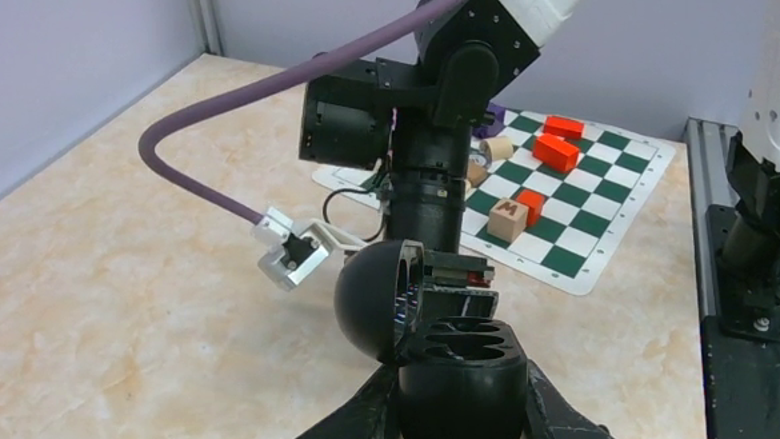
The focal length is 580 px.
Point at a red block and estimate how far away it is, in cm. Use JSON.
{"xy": [555, 151], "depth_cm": 69.3}
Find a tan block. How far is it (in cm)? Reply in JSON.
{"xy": [507, 212], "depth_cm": 58.3}
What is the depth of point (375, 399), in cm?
10.9
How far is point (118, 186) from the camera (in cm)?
61.4
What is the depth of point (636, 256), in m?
0.597
